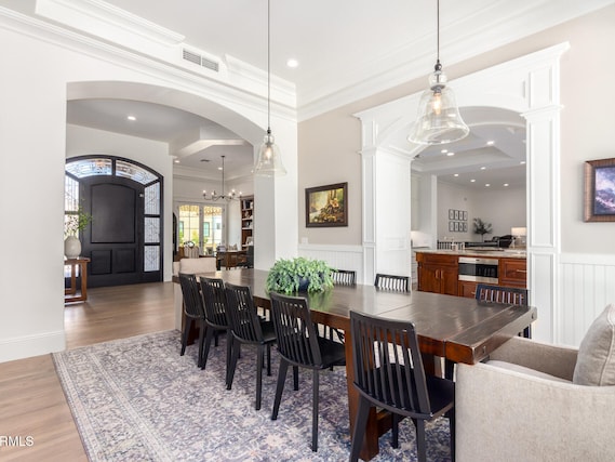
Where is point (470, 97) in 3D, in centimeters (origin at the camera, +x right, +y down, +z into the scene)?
(179, -146, 374)

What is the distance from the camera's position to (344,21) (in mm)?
3679

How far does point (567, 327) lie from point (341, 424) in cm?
244

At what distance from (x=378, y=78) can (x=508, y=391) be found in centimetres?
416

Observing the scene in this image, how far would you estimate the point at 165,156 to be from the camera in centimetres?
808

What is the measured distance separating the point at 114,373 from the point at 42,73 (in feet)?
9.84

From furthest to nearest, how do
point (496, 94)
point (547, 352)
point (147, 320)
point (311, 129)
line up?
point (311, 129), point (147, 320), point (496, 94), point (547, 352)

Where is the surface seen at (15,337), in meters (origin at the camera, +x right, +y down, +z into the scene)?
(-2.78, 1.01, 3.19)

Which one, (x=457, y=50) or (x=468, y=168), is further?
(x=468, y=168)

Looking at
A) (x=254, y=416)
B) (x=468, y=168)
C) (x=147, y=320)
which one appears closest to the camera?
(x=254, y=416)

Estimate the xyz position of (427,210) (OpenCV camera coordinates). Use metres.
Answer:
(3.29, -0.56, 9.34)

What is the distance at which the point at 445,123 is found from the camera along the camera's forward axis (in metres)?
2.38

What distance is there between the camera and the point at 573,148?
3101 millimetres

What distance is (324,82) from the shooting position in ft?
16.7

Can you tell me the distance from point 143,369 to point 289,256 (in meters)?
3.07

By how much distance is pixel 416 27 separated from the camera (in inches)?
149

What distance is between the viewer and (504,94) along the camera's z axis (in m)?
3.50

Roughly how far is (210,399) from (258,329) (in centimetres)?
66

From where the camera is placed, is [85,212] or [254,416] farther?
[85,212]

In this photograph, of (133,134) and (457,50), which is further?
(133,134)

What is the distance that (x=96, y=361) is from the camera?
3108 millimetres

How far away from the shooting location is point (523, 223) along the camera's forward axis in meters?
12.2

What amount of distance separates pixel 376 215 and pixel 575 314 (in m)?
2.39
